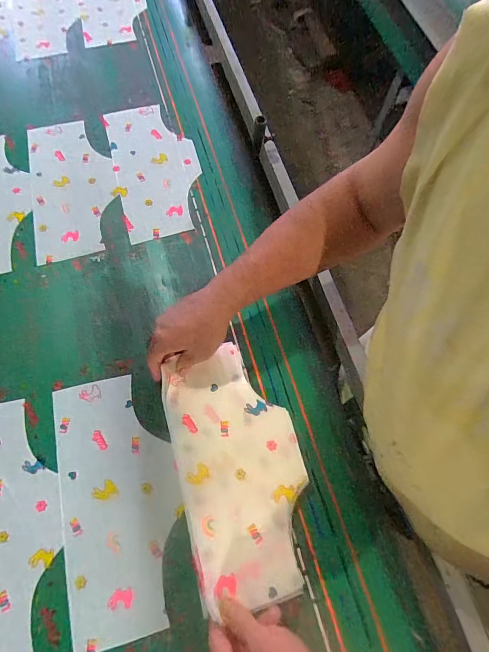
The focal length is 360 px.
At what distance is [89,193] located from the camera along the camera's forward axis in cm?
63.4

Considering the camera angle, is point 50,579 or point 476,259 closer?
point 476,259

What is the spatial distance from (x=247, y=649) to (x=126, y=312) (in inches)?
17.11

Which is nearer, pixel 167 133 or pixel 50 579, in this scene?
pixel 50 579

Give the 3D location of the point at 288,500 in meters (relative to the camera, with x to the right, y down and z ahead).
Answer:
(0.054, 0.219, 0.471)

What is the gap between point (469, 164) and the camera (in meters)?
0.234

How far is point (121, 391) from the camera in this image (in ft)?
1.708

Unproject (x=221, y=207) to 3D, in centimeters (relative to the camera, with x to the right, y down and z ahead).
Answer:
(-4.2, -21.6, 64.1)

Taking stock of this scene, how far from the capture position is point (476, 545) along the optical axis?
32.8 cm

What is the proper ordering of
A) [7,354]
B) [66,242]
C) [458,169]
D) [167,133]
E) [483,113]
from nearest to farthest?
1. [483,113]
2. [458,169]
3. [7,354]
4. [66,242]
5. [167,133]

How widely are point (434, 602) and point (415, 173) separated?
50.7 cm

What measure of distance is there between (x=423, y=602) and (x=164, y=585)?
0.320 metres

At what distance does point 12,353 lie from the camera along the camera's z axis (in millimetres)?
534

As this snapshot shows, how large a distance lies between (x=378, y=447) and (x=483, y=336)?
0.628 feet

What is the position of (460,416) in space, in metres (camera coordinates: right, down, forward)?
(0.165, 0.069, 0.290)

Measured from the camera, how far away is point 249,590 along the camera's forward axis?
433 millimetres

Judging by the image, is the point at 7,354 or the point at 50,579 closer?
the point at 50,579

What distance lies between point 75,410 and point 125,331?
0.133 m

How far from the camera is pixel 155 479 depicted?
49.1 cm

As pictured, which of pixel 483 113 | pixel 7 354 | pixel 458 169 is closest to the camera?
pixel 483 113

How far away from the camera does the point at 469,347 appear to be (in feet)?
0.875

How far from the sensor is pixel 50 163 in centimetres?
64.9

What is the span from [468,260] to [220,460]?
370 millimetres
